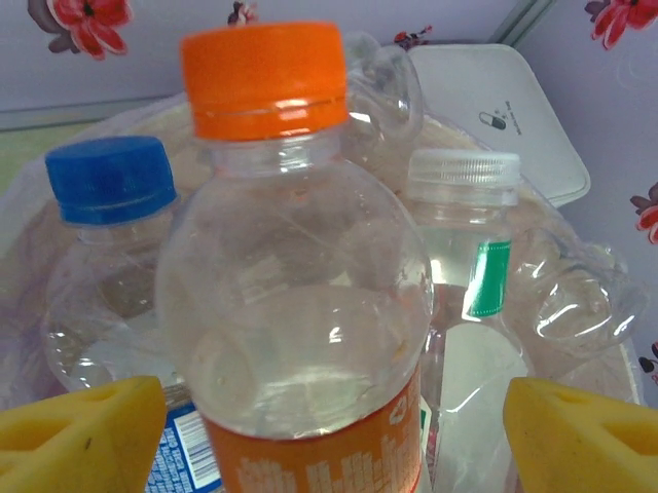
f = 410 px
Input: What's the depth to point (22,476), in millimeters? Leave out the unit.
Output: 54
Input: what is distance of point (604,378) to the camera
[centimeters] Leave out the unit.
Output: 19
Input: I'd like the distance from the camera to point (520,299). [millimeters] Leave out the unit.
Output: 213
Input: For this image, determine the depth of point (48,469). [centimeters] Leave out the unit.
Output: 6
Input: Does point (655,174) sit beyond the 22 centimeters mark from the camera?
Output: Yes
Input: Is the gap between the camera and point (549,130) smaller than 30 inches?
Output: Yes
